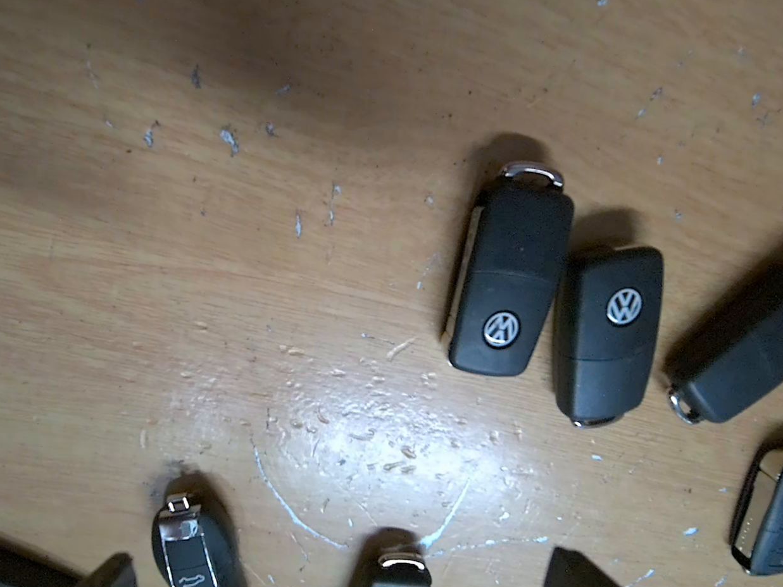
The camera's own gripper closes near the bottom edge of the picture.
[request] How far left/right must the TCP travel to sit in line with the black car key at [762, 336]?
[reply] Right 16.0cm.
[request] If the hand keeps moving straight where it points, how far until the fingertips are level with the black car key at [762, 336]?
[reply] About 7.9cm.
